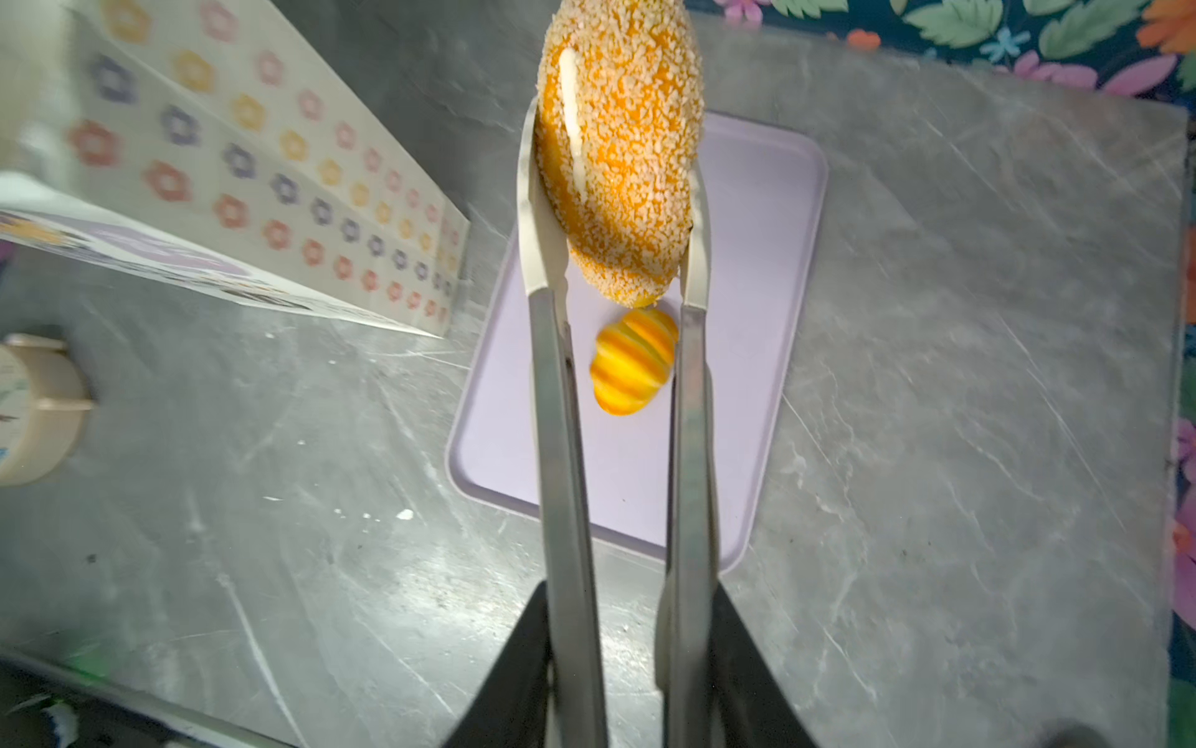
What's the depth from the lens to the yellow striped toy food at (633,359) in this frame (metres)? 0.333
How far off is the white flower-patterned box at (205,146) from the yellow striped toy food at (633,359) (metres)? 0.252
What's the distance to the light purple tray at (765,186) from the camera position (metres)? 0.399
